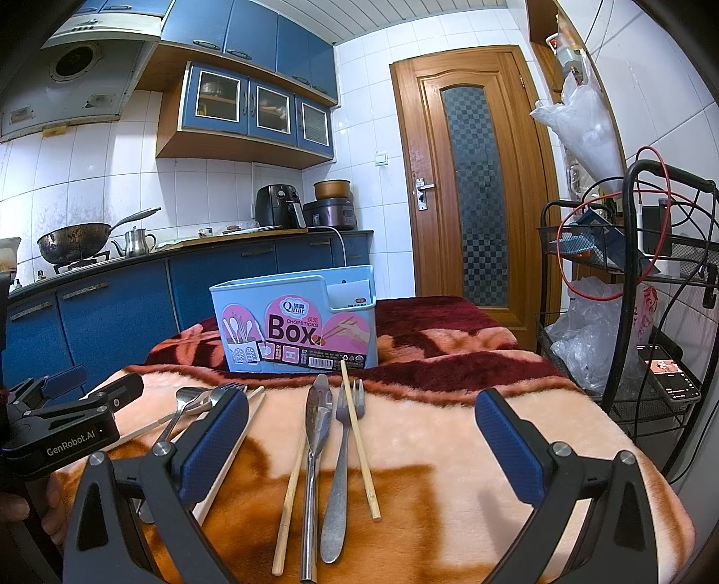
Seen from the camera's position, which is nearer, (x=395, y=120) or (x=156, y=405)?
(x=156, y=405)

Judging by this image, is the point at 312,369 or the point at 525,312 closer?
the point at 312,369

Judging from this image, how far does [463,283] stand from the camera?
4.718ft

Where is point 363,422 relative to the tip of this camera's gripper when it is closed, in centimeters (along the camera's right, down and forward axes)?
(0.1, 4.8, 7.1)

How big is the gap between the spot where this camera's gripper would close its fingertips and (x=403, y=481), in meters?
0.068

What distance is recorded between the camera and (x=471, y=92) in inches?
42.64

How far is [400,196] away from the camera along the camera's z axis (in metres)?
1.532

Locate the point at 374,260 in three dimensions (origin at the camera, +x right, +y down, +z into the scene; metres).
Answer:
(0.090, -0.329, 1.735)

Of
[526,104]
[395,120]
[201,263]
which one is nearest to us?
[201,263]

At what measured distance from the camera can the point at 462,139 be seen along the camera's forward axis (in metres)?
1.205

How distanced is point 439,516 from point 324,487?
0.068 metres

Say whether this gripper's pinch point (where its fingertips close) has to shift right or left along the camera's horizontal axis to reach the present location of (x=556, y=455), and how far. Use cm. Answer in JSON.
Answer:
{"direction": "right", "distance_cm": 5.7}

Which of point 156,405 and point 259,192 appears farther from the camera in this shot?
point 259,192

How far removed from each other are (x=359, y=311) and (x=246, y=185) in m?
1.538

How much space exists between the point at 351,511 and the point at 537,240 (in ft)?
4.906

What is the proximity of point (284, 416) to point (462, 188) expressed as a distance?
144.4cm

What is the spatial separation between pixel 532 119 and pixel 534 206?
51.6cm

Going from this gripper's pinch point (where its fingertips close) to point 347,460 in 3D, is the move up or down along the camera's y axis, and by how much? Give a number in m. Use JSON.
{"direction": "down", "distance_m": 0.059}

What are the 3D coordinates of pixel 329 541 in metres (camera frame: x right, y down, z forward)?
(-0.015, 0.111, 0.098)

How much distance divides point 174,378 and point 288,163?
68.04 inches

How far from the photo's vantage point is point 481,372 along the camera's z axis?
0.248 metres

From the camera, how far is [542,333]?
483 mm

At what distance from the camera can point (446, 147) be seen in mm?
1245

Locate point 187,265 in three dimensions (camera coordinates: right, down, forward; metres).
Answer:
(-0.544, -0.146, 0.738)

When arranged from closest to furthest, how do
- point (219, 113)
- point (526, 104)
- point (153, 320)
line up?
1. point (153, 320)
2. point (219, 113)
3. point (526, 104)

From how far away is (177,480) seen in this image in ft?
0.175

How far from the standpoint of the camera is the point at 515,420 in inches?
3.12
